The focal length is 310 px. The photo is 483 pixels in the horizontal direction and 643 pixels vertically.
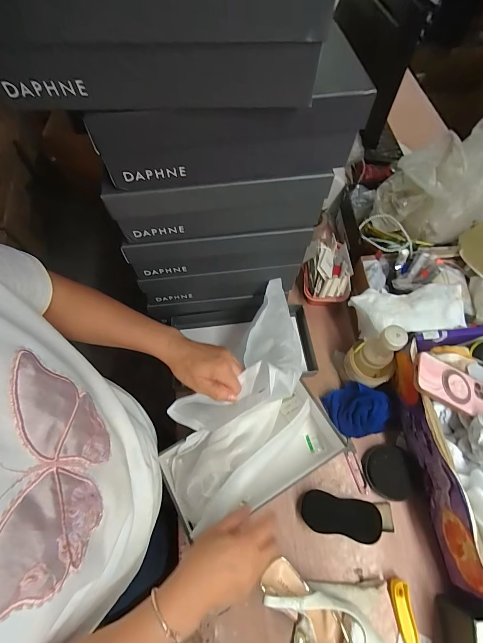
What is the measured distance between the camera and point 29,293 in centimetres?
32.5

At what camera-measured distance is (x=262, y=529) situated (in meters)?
0.392

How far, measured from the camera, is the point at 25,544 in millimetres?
212

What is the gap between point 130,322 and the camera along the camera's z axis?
1.425ft

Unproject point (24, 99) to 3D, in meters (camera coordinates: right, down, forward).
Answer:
(-0.202, -0.207, 0.290)

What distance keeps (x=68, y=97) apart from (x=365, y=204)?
2.280 feet

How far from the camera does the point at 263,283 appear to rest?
2.030 ft

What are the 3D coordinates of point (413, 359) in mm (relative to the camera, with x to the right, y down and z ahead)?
(299, 66, 541)

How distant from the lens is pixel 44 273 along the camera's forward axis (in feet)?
1.174

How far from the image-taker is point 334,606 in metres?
0.453

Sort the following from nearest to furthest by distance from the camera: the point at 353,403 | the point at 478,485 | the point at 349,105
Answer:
1. the point at 349,105
2. the point at 478,485
3. the point at 353,403

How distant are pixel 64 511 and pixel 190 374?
198 mm

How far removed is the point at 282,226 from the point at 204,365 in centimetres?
24.2

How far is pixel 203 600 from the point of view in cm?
33.1

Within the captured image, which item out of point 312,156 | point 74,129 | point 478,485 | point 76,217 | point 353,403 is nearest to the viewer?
point 312,156

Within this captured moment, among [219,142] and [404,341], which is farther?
[404,341]

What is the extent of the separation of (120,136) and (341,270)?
20.13 inches

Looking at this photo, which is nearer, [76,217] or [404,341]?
[404,341]

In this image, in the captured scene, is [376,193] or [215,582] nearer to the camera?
[215,582]

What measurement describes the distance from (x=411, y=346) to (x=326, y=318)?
0.773 ft

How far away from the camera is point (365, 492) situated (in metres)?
0.572

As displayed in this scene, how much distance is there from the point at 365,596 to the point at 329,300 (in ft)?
1.723

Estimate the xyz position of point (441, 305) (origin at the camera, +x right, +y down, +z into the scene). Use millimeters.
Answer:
(366, -29, 570)
